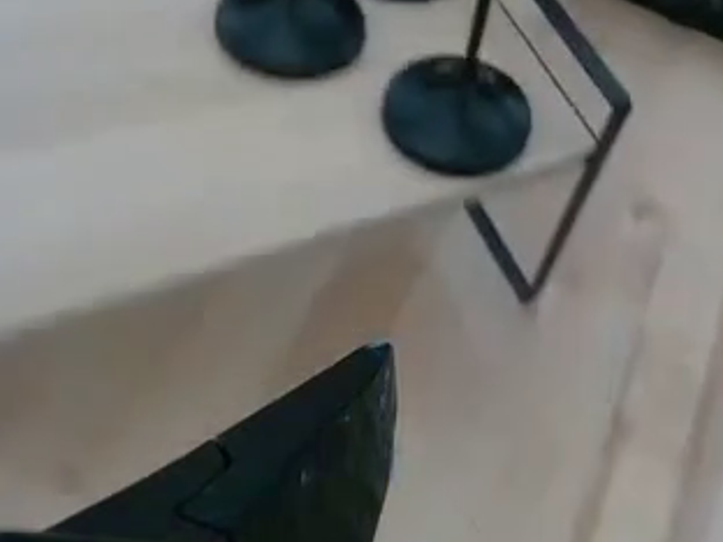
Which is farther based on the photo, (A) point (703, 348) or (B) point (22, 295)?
(A) point (703, 348)

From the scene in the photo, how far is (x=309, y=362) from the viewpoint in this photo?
0.434 meters

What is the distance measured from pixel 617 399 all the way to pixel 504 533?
0.105m

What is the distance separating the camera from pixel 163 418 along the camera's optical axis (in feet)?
1.365

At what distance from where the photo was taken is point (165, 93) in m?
0.338

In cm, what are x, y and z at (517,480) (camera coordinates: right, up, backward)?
(8.5, -11.3, -40.2)

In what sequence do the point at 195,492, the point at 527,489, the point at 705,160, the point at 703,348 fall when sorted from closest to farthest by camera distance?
1. the point at 195,492
2. the point at 527,489
3. the point at 703,348
4. the point at 705,160

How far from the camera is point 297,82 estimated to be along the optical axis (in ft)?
1.135

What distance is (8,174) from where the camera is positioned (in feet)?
1.026

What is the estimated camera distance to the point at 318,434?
0.079 metres

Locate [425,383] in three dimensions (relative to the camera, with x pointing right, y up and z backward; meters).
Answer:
(0.037, -0.063, -0.430)

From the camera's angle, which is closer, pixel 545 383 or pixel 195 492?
pixel 195 492

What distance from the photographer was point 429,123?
12.67 inches

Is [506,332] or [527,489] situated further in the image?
[506,332]

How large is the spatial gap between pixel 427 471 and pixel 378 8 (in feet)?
0.791

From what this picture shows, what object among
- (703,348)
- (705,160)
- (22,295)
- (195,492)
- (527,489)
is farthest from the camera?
(705,160)

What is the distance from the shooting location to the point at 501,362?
43.8 centimetres

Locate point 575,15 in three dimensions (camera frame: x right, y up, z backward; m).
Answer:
(0.180, 0.217, -0.603)

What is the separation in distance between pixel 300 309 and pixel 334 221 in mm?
151

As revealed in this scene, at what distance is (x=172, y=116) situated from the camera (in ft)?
1.088

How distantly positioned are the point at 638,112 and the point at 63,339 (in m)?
0.417

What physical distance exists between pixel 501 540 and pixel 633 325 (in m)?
0.158

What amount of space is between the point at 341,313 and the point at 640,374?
0.183m
